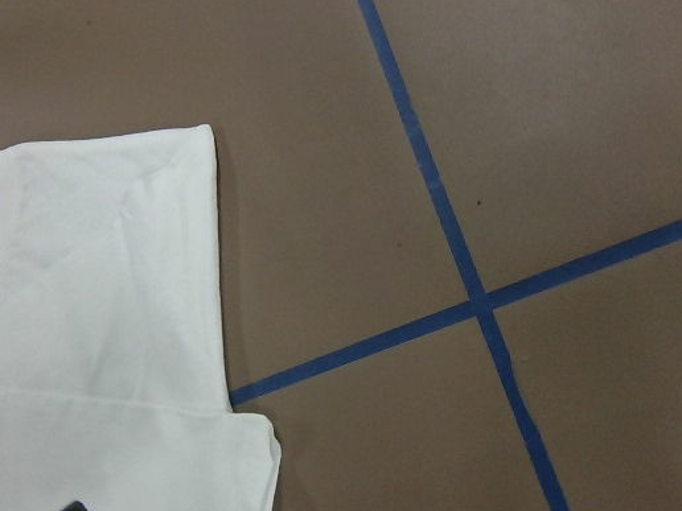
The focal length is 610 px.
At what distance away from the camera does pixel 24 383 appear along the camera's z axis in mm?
474

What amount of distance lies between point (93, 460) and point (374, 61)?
33.6 cm

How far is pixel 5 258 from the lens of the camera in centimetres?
49.8

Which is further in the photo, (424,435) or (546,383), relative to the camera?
(424,435)

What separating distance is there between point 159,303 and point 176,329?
24 millimetres

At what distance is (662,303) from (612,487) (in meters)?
0.101

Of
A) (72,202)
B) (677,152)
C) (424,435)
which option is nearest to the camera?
(677,152)

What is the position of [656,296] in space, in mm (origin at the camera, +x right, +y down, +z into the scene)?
(168, 22, 318)

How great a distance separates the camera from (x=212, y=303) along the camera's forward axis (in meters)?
0.419

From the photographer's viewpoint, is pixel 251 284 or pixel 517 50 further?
pixel 251 284

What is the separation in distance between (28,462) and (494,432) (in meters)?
0.341

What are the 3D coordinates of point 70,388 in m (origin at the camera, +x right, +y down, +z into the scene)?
(-0.196, 0.097, 0.456)

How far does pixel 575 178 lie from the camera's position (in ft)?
1.116

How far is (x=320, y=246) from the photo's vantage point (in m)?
0.396

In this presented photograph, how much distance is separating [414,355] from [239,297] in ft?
0.414

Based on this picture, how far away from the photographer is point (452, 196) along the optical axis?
366 millimetres

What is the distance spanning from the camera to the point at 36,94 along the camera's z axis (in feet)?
1.673

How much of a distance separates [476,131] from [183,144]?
8.35 inches

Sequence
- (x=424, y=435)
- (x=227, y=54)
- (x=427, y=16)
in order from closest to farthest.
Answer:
(x=424, y=435) < (x=427, y=16) < (x=227, y=54)

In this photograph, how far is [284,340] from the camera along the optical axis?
1.306ft

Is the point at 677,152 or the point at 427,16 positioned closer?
the point at 677,152

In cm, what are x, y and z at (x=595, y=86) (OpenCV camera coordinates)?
(14.6, -9.7, 34.2)

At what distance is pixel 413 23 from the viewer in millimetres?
390
